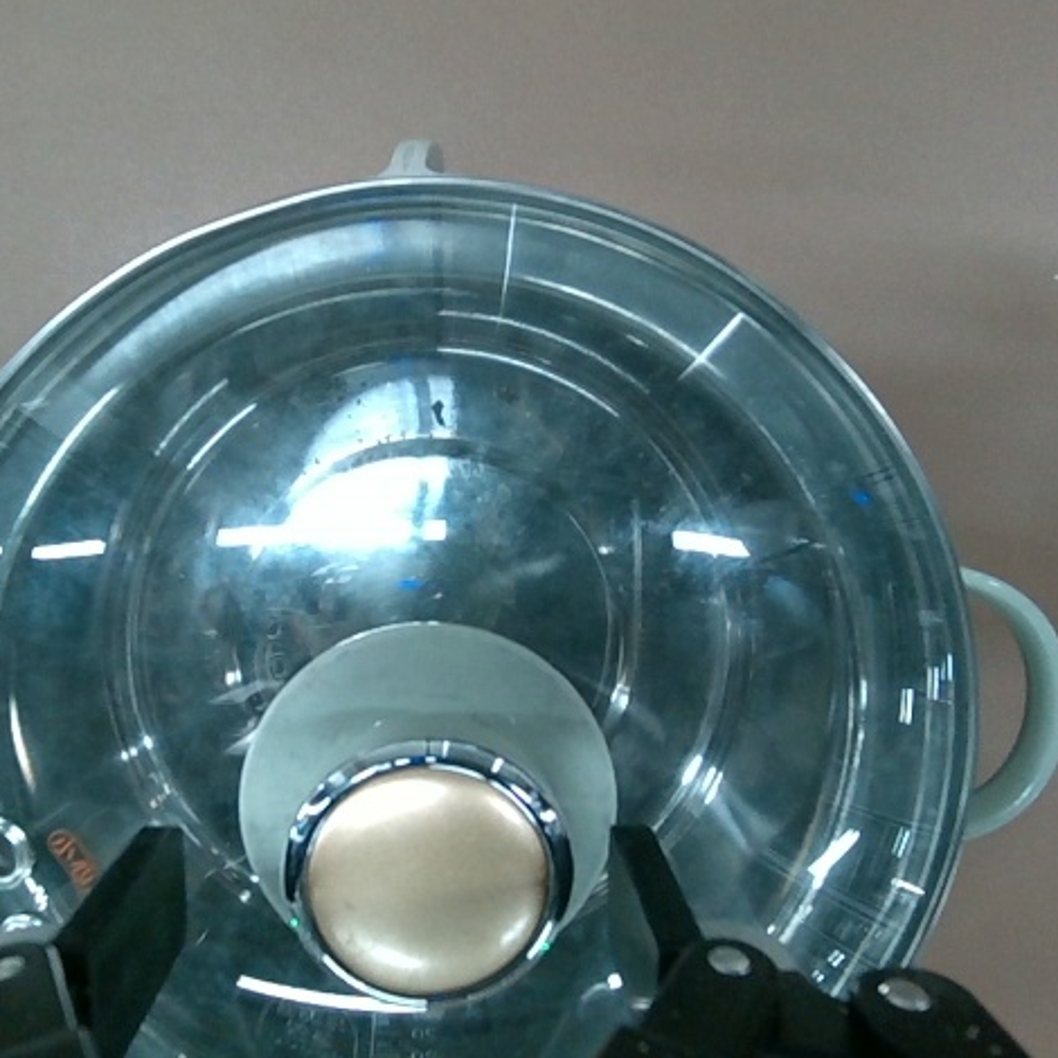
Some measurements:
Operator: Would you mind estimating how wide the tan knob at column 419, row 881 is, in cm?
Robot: 3.8 centimeters
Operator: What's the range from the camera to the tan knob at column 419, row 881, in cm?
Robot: 13.5 centimeters
